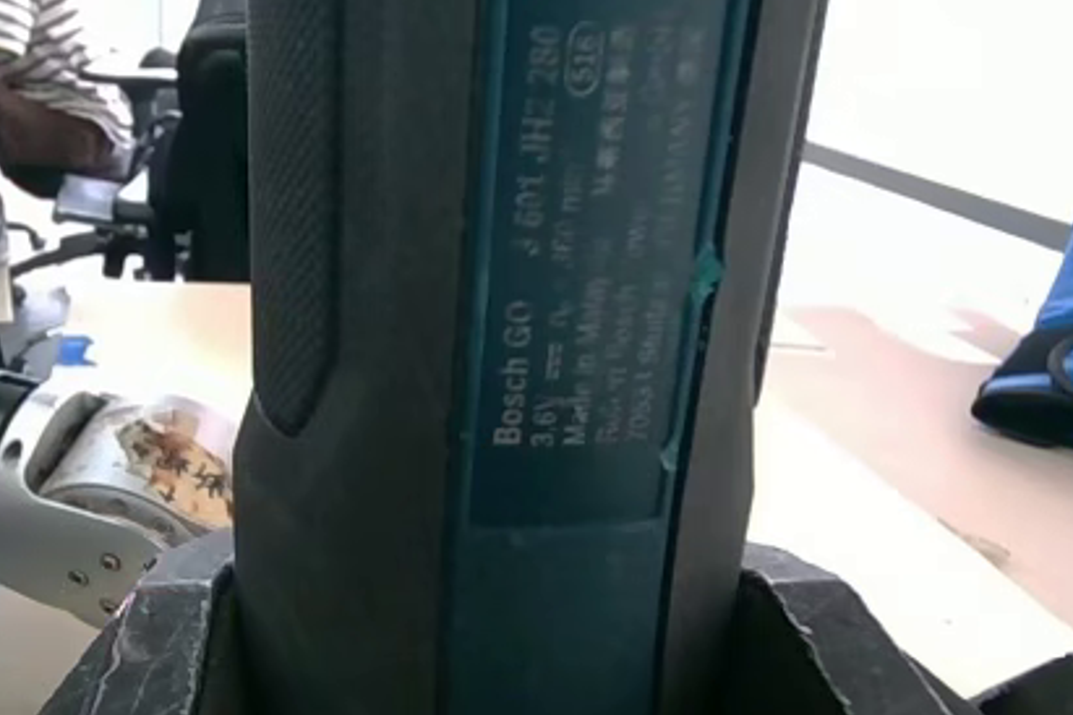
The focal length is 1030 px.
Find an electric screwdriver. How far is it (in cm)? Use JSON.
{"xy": [533, 37], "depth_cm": 5.5}
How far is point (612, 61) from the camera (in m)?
0.056
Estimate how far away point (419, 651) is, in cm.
6.6
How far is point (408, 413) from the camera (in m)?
0.061
